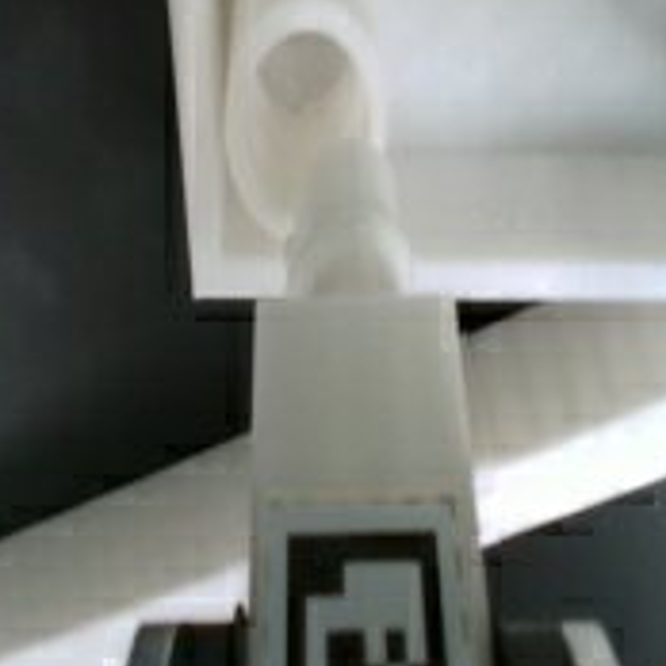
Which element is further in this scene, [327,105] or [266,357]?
[327,105]

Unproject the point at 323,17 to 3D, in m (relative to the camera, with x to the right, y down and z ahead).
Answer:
(-0.002, -0.033, 0.114)

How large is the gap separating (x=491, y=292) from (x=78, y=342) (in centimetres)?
12.3

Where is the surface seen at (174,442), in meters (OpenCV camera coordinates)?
(-0.054, 0.021, 0.204)

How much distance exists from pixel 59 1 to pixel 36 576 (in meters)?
0.120

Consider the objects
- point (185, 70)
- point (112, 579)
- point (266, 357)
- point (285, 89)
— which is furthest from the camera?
point (112, 579)

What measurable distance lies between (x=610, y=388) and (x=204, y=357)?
118 millimetres

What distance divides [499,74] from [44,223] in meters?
0.123

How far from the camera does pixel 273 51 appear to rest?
5.54 inches

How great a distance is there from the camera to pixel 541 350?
7.06 inches

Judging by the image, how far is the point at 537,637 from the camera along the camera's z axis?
0.075m

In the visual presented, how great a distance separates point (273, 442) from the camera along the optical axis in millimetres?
79

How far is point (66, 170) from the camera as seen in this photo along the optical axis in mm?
160

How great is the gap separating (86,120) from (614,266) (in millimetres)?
131

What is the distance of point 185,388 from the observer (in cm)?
19.4

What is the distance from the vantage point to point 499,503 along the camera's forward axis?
17.4 centimetres

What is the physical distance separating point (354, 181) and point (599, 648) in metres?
0.050

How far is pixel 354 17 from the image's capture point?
0.114 m

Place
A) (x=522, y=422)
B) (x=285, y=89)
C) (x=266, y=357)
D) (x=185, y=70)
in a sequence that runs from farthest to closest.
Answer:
(x=522, y=422) > (x=285, y=89) > (x=185, y=70) > (x=266, y=357)

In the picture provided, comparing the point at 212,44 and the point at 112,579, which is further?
the point at 112,579

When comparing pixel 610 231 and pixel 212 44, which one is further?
pixel 610 231

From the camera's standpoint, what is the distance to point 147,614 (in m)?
0.190

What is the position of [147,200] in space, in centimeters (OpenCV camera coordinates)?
(-5.1, -2.0, 16.5)
